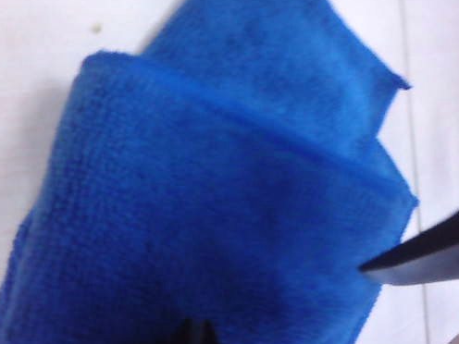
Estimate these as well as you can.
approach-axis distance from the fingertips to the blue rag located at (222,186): 2.2 inches.
